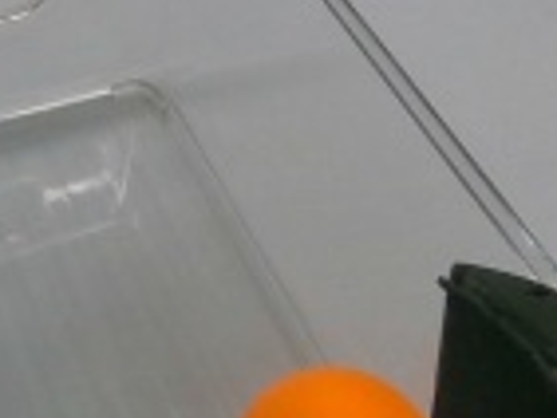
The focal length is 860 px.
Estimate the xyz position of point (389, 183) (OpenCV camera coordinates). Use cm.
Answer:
(2.9, -0.7, 24.9)

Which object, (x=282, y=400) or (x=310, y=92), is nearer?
(x=282, y=400)

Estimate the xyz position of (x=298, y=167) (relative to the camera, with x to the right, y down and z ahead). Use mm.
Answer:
(4, -11, 245)

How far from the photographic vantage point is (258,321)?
213 mm

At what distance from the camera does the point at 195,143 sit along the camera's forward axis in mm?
241

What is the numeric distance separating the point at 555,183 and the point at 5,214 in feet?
0.51

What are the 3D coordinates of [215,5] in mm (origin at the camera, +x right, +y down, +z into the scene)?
(-21, -64, 276)

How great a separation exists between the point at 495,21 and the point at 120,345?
0.17 metres

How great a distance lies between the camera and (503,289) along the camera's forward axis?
0.10 meters

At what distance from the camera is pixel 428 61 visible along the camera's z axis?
283 mm

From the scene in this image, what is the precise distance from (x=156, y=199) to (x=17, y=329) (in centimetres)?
5.3

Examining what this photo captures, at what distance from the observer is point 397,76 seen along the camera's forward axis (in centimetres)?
27.5

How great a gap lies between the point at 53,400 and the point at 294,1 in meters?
0.16

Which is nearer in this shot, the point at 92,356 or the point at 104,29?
the point at 92,356

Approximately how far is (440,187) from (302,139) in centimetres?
4.1

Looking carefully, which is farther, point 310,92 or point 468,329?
point 310,92

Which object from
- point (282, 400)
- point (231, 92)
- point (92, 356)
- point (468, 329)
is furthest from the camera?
point (231, 92)

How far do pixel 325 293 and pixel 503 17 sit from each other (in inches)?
5.19

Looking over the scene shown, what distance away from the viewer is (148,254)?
0.22m

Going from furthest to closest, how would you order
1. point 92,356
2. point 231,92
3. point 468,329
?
point 231,92 → point 92,356 → point 468,329

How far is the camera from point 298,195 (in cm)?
23.9

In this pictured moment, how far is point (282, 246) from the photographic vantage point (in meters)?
0.23

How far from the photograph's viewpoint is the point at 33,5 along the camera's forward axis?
20.5 cm
